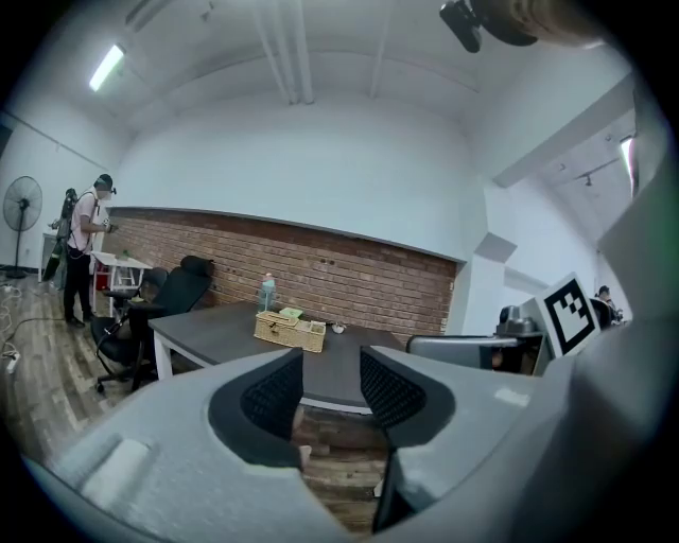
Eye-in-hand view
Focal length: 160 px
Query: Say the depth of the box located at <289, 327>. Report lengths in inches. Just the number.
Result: 25.5
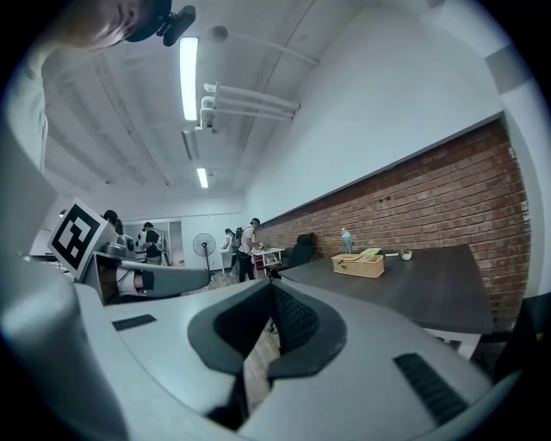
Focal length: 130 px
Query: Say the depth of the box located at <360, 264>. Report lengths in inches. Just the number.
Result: 25.0
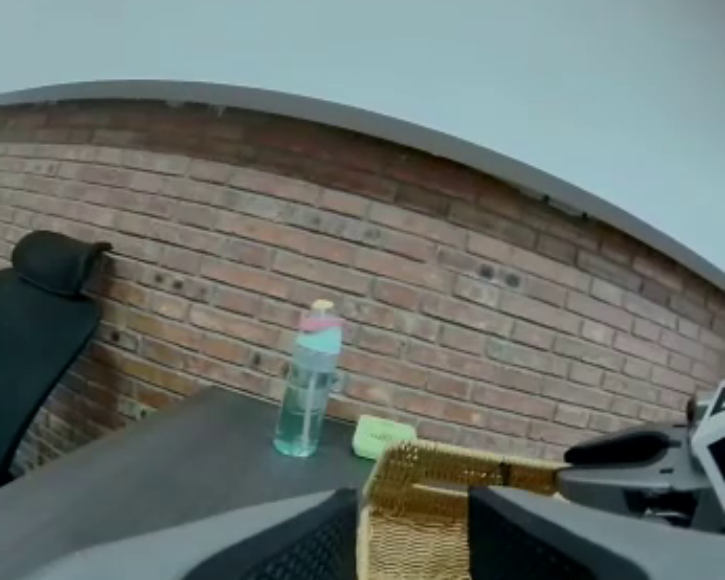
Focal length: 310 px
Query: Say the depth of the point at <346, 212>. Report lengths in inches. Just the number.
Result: 30.3
